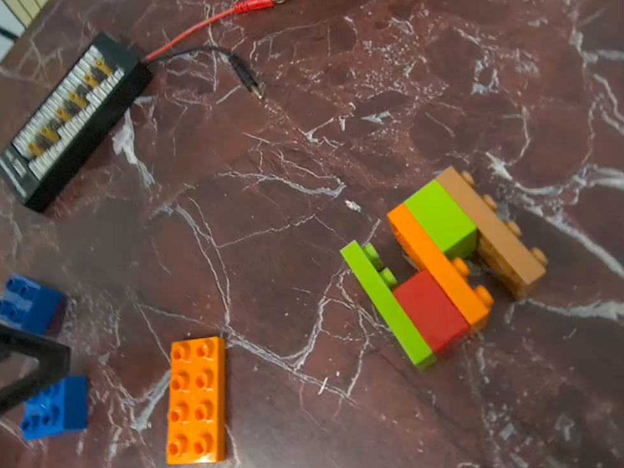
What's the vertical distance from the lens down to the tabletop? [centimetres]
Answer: It's 23.4 cm up.
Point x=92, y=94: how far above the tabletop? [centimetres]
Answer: It's 1.8 cm up.
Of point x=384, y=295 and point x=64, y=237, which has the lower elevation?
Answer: Point x=64, y=237 is lower.
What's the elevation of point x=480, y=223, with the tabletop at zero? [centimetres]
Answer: It's 3.1 cm up.
